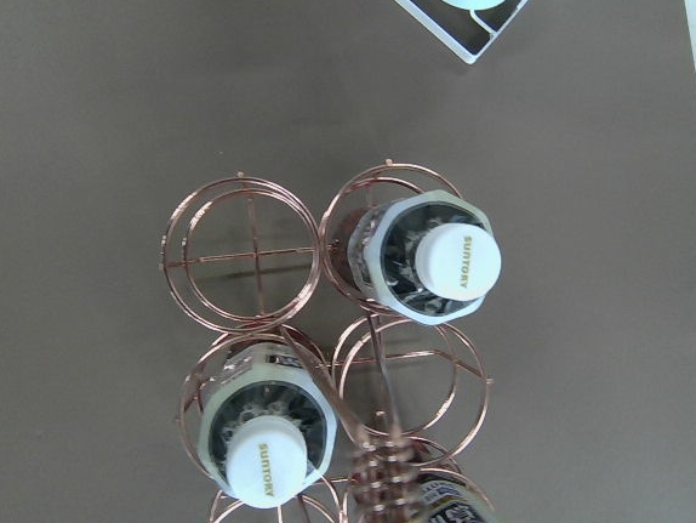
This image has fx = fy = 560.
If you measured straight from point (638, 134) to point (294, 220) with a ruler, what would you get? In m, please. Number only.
0.276
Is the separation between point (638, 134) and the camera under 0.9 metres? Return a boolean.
true
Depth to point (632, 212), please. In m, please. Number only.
0.437
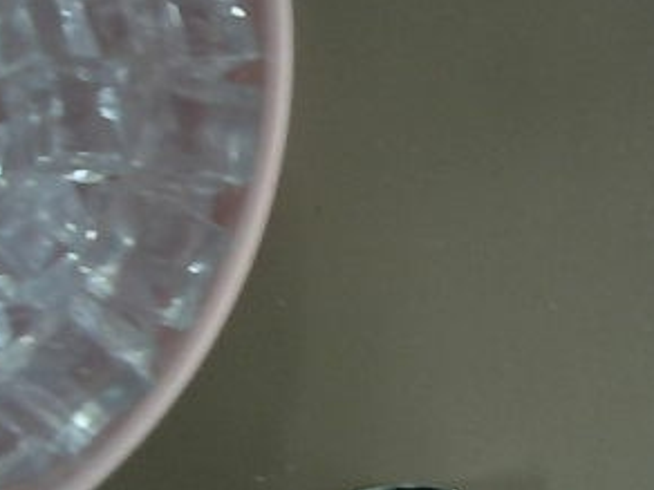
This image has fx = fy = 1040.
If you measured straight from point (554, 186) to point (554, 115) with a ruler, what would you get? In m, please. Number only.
0.019
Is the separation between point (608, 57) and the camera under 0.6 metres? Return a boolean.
true
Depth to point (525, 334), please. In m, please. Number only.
0.274
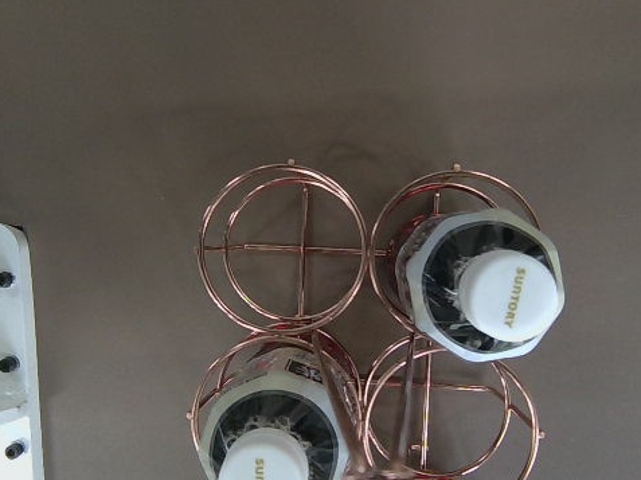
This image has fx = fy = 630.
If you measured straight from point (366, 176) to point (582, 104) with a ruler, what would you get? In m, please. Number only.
0.150
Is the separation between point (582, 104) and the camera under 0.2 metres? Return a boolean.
false
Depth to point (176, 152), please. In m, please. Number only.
0.440
